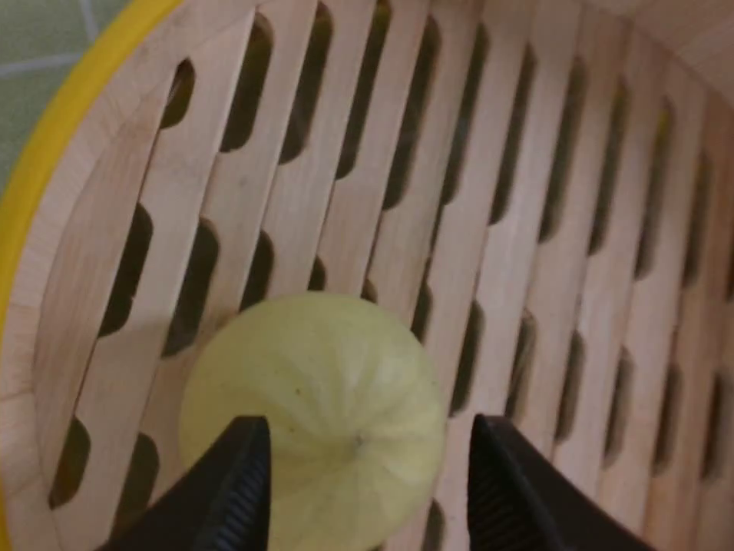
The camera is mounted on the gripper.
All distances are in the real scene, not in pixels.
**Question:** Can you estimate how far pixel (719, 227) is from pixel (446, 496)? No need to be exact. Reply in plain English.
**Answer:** The direct distance between pixel (446, 496) and pixel (719, 227) works out to 4 in.

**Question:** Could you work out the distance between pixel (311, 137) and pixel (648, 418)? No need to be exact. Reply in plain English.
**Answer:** From pixel (311, 137) to pixel (648, 418) it is 5 in.

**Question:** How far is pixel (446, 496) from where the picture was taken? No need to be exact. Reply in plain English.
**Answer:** Along the camera's viewing axis, pixel (446, 496) is 7 in out.

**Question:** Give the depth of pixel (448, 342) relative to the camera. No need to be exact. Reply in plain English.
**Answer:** Pixel (448, 342) lies at roughly 7 in from the camera.

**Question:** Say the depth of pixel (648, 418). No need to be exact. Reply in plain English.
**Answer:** In camera coordinates, pixel (648, 418) has a depth of 8 in.

